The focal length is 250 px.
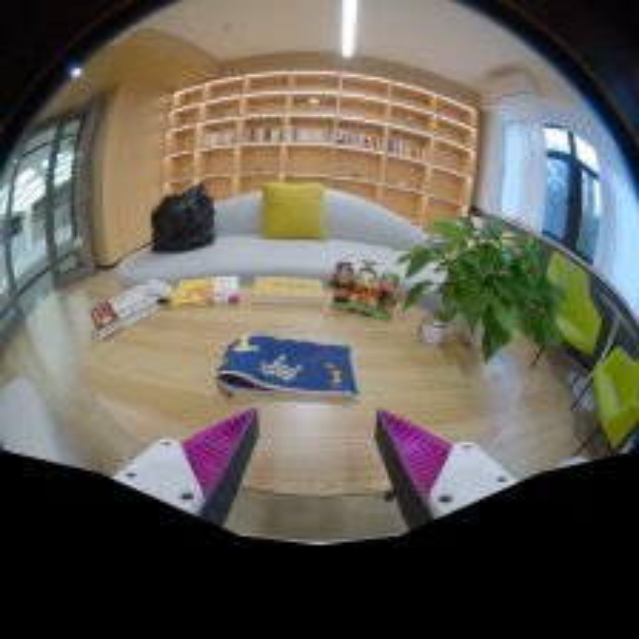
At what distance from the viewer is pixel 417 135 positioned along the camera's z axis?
7.180 ft

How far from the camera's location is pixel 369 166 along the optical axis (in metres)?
2.551

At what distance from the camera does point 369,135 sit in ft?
7.658

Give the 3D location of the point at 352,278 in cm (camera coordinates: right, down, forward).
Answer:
(8.8, -11.0, 67.0)

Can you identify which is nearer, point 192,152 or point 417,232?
point 417,232

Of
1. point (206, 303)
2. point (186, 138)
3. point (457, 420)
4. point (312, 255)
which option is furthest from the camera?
point (186, 138)

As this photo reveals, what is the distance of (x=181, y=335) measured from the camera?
525 millimetres

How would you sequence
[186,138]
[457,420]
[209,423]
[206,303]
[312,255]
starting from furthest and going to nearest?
1. [186,138]
2. [312,255]
3. [206,303]
4. [457,420]
5. [209,423]

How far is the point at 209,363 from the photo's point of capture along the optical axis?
463 mm

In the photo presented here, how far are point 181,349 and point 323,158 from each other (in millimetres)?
2829

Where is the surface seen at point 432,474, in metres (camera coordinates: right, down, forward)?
(0.047, 0.065, 0.080)

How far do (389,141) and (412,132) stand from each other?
1.054 feet

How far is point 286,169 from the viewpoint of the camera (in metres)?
2.576

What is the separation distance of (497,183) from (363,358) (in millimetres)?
3126

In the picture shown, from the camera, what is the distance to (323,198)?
1.469 metres

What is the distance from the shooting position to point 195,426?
33.7cm

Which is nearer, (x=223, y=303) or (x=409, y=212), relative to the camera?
(x=223, y=303)

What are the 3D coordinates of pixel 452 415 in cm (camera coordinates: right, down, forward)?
(25.4, 18.6, 40.6)

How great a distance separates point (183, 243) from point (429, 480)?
1.380 m

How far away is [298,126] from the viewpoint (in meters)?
2.289

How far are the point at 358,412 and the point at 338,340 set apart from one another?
0.669 feet

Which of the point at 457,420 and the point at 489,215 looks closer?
the point at 457,420

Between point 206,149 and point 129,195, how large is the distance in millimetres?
1090
